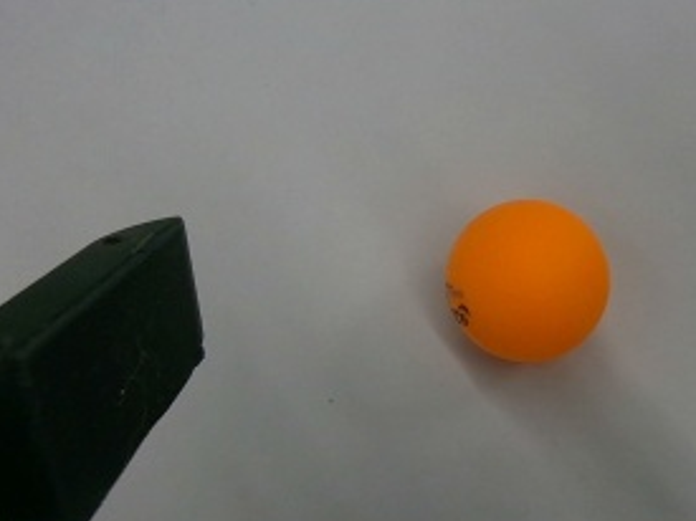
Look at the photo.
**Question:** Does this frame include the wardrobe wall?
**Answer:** nope

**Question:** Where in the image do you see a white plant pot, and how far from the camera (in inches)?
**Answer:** I can't tell, because I don't see any white plant pot.

